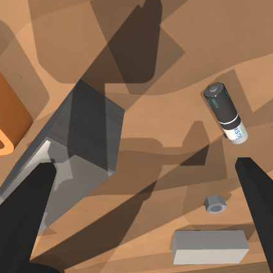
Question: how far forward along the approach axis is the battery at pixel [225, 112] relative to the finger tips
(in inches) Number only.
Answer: 1.8

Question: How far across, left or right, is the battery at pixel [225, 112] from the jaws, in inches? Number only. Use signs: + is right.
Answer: 2.1

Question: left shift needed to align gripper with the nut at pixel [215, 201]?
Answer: no

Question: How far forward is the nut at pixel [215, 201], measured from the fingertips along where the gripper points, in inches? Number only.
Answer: 1.9

